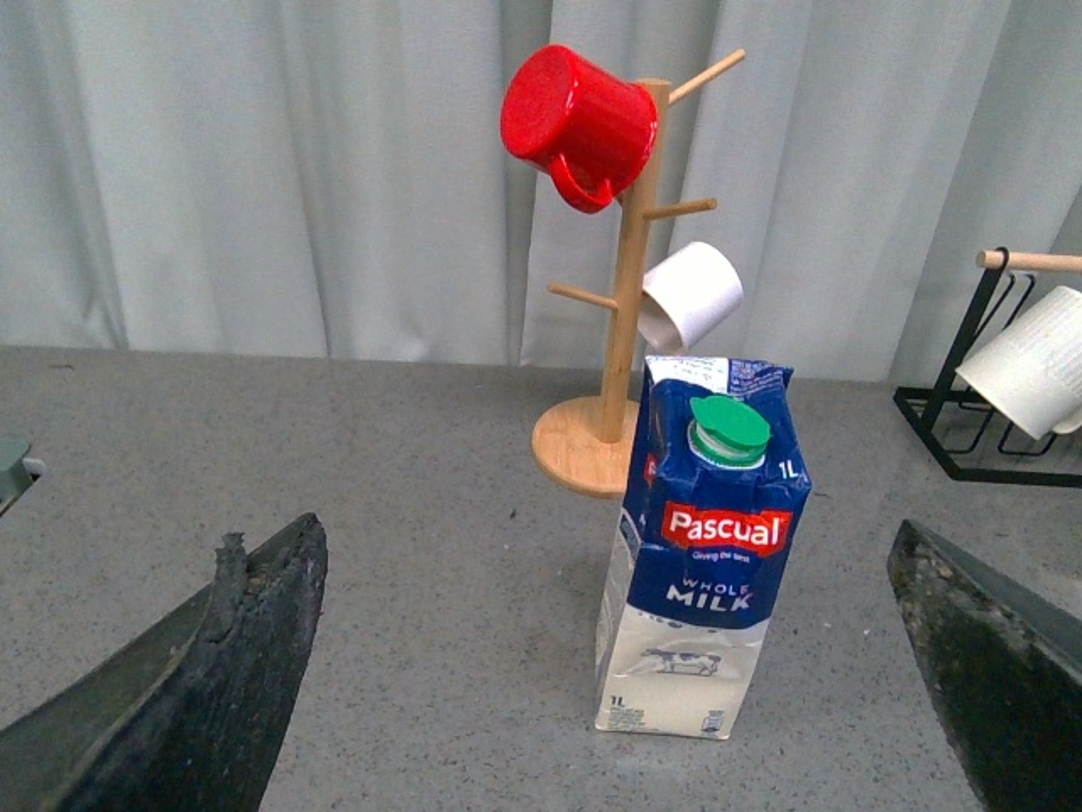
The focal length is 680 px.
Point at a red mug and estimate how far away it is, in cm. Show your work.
Location: (580, 122)
Opposite edges: (510, 81), (641, 169)
Size in the image = sqrt((641 - 510)^2 + (169 - 81)^2) = 158 px
Actual size ≈ 9.5 cm
Distance from the camera = focal length * actual size / size in the image = 680 * 9.5 / 158 = 40.9 cm
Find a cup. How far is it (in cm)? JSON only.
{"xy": [1027, 371], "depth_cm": 51.5}
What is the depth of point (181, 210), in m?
0.61
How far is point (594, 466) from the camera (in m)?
0.55
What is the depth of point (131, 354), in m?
0.68
